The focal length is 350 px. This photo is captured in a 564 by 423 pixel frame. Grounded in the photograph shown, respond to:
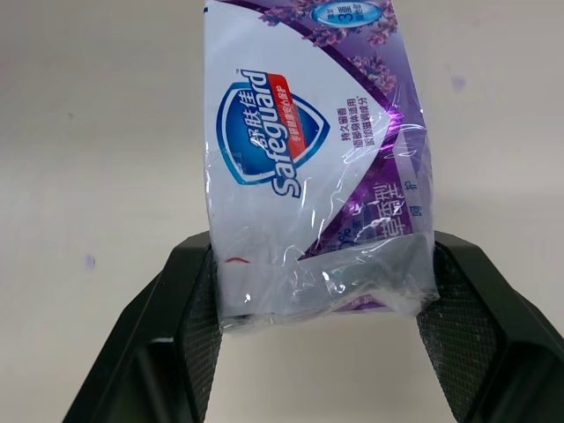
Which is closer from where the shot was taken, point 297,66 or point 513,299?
point 513,299

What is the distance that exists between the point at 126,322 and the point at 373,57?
85mm

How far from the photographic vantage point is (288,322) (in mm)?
77

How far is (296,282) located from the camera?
0.075 meters

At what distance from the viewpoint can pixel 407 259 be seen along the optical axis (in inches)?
2.98

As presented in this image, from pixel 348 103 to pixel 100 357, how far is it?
7.6 cm

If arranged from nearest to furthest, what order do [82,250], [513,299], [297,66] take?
[513,299] < [297,66] < [82,250]

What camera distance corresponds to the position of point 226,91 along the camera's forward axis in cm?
8.7

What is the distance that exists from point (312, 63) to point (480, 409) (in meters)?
0.086

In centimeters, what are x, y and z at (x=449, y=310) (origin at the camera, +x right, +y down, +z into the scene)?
(3.5, 2.1, 7.3)

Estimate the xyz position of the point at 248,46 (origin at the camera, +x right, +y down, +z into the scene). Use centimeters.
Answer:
(-0.9, -4.5, 9.2)

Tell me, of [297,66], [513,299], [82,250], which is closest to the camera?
[513,299]

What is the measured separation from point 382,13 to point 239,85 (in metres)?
0.046

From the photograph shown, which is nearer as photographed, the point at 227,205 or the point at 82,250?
the point at 227,205

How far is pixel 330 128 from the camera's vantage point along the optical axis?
0.274 ft

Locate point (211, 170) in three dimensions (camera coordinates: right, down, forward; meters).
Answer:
(-0.017, -0.010, 0.080)

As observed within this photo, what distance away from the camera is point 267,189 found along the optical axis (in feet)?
0.258

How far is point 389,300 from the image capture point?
0.253 ft

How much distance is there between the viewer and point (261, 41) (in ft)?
0.303

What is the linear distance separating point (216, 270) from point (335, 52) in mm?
64

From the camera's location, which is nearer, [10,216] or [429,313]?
[429,313]

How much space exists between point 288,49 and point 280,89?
0.043ft

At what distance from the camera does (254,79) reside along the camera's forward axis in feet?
0.290
